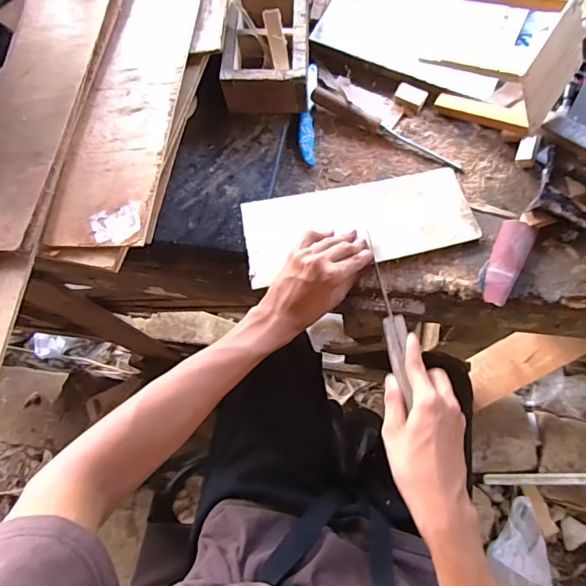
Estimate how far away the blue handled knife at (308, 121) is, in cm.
63.8
